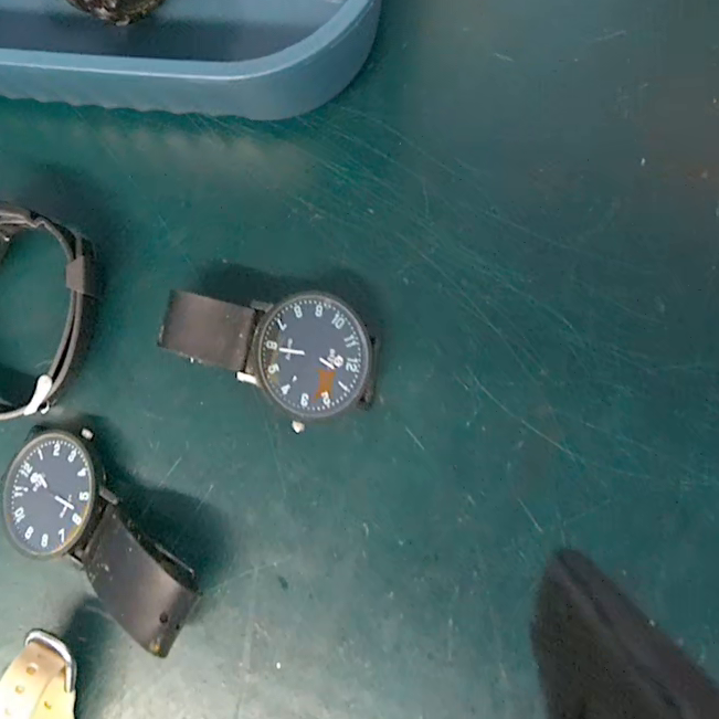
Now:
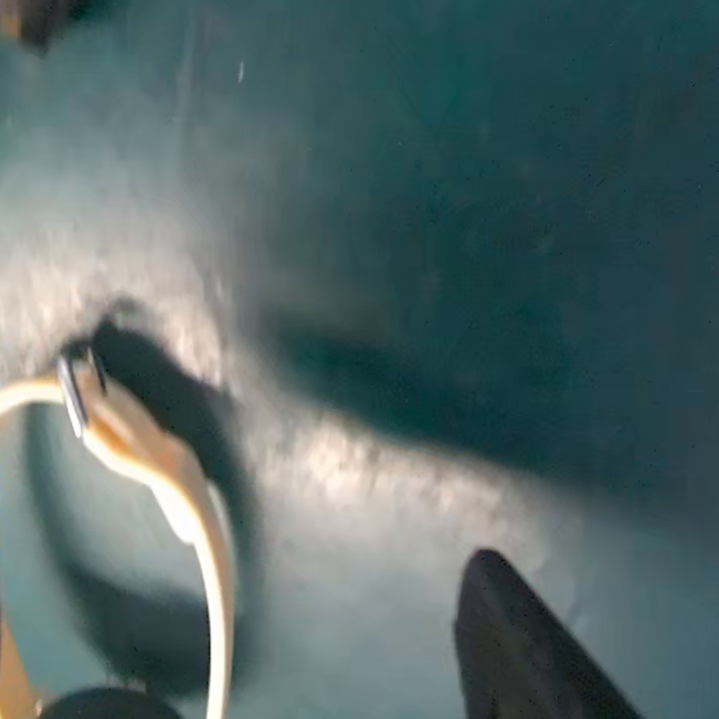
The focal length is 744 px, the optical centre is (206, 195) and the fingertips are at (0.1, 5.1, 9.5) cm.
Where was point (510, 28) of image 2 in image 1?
[429, 654]
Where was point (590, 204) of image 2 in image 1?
out of view
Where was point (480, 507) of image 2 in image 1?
out of view
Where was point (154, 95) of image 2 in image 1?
[225, 675]
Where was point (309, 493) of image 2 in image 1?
out of view
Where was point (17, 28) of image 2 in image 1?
[155, 649]
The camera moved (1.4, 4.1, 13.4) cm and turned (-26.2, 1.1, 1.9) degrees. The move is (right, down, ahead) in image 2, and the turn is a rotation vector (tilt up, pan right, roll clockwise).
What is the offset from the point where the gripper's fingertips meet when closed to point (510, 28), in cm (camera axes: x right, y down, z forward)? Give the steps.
Match in image 1: (429, 654)
Lens distortion: small, but non-square pixels can throw off triangulation
Depth by eye ≈ 12.7 cm
Right of the camera ≈ 5.2 cm
Down from the camera ≈ -2.7 cm
From the fingertips = (right, down, depth) - fingertips = (5.2, -2.7, 12.7) - (0.1, 5.1, 9.5) = (5.1, -7.8, 3.2) cm
Would closing now pinch that exact spot? no
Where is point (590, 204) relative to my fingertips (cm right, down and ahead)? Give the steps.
Match in image 1: out of view, so can't triangulate
Depth by eye ≈ 12.7 cm
Right of the camera = (x - centre x) · depth / focal length = (590 - 206) · 12.7 / 744 = 6.6 cm
Down from the camera = (y - centre y) · depth / focal length = (204 - 195) · 12.7 / 744 = 0.2 cm
From the fingertips = (right, down, depth) - fingertips = (6.6, 0.2, 12.7) - (0.1, 5.1, 9.5) = (6.5, -4.9, 3.2) cm
Would closing now pinch that exact spot? no
